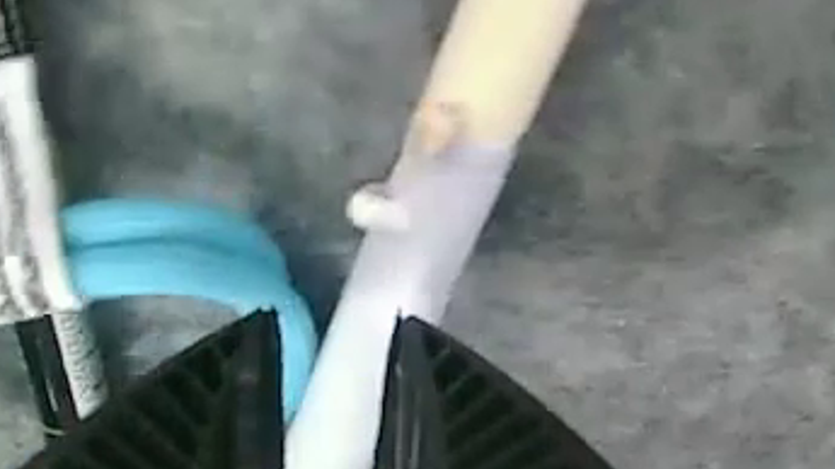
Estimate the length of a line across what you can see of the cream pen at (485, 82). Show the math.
Physical size ≈ 1.2 cm
Opposite edges: (436, 60), (535, 105)
Size in the image = sqrt((535 - 436)^2 + (105 - 60)^2) = 109 px
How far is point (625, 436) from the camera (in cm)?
15.2
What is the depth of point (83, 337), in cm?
14.5
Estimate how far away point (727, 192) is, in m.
0.131
